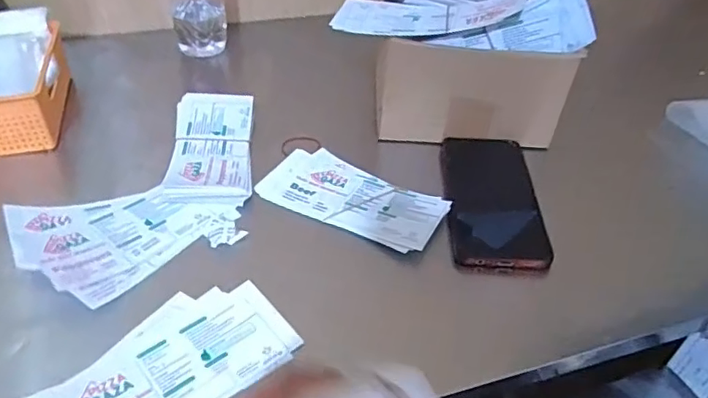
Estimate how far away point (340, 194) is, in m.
0.489
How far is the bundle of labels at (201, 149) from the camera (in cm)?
53.3
